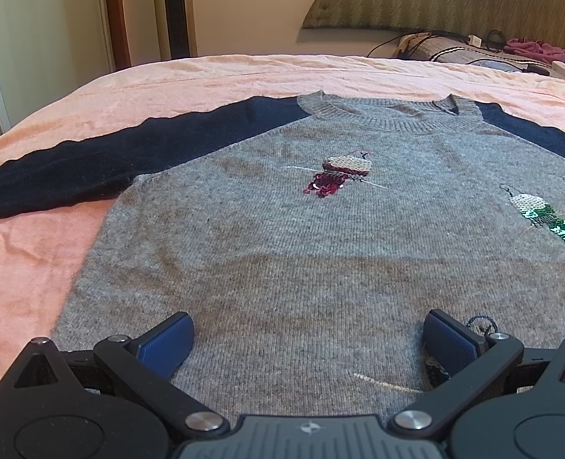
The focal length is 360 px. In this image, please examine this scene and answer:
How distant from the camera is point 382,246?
0.591 feet

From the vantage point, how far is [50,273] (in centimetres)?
17.5

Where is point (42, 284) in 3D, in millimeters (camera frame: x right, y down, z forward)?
(-137, 31, 168)

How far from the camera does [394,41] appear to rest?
3.955 ft

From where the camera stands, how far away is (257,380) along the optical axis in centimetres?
12.4

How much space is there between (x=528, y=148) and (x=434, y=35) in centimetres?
109.2

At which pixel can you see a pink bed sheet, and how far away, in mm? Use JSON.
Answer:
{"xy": [14, 276], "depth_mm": 173}

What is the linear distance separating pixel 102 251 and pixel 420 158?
0.234m

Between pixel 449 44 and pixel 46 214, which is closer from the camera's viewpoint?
pixel 46 214

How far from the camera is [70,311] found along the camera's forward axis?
14.5 centimetres

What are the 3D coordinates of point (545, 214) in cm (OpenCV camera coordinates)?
(17.8, -1.1, 19.6)

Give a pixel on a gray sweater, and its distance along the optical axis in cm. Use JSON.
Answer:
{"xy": [314, 247], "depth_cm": 18.1}

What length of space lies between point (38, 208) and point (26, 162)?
0.356 feet

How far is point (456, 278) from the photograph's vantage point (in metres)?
0.159

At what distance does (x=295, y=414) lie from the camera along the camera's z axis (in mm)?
112

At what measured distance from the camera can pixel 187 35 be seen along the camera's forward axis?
1.044m

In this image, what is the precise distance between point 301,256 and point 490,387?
11.8 cm

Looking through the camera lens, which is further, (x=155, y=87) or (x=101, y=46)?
(x=101, y=46)

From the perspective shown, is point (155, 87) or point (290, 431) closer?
point (290, 431)

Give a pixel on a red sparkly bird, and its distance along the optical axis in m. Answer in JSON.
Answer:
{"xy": [343, 176], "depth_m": 0.242}
